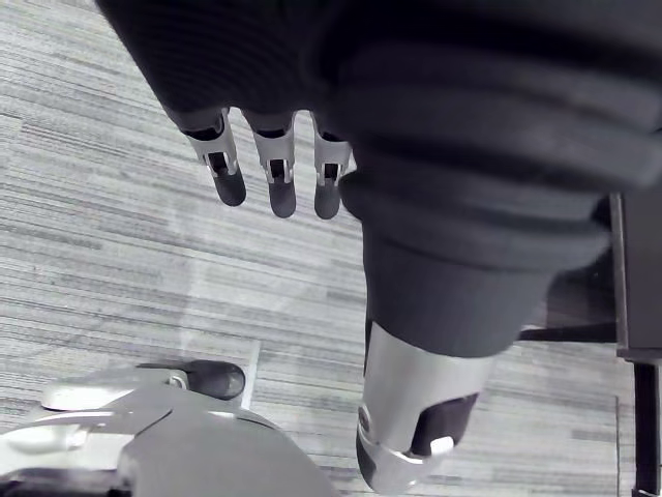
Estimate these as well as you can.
The front-to-back separation from the spot at pixel x=218, y=181 back to the spot at pixel x=246, y=344 is 0.422 m.
Measured point to point, the spot at pixel x=18, y=386 and the spot at pixel x=619, y=238 are 1.051 m apart.
From the viewpoint of this photo, the spot at pixel x=117, y=200 is 0.567 m away.
Relative to the camera, the spot at pixel x=151, y=415 sits at a depth of 0.170 m.
In camera coordinates, the spot at pixel x=18, y=386 has a depth of 0.477 m.
The distance separating the spot at pixel x=246, y=344 and the spot at pixel x=170, y=301 is roughly 0.157 m.
In this image, the depth of the spot at pixel x=170, y=301 is roughly 0.561 m.
